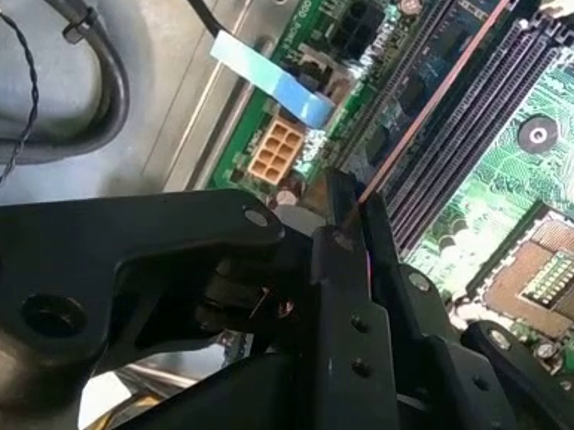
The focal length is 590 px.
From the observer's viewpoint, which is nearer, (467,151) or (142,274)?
(142,274)

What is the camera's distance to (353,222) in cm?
13.9

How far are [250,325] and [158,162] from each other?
4.04 inches

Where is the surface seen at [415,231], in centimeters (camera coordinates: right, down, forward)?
(4.1, 0.5, 18.5)

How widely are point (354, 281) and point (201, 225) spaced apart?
0.030m

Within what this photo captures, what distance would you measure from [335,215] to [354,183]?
0.026 m

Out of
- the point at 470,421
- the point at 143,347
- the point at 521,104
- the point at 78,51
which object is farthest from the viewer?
the point at 78,51

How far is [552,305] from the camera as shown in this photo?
0.654ft

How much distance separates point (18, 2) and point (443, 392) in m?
0.164

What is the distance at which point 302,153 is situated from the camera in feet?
0.570

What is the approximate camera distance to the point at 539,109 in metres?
0.168

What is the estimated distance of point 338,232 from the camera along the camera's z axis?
0.424 ft

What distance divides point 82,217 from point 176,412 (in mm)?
34

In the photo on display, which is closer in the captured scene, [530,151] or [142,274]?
[142,274]

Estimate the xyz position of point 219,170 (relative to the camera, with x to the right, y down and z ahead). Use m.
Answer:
(-0.021, -0.014, 0.187)

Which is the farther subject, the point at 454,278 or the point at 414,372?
the point at 454,278

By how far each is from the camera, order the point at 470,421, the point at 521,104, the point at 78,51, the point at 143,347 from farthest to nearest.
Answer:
the point at 78,51
the point at 521,104
the point at 143,347
the point at 470,421

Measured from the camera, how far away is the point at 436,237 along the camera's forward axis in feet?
0.629

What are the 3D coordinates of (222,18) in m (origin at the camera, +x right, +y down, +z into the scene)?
(-0.019, -0.058, 0.177)

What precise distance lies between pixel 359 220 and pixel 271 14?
0.230 ft

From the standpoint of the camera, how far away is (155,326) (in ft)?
0.341

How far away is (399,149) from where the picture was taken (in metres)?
0.168

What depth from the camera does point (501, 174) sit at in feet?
0.587
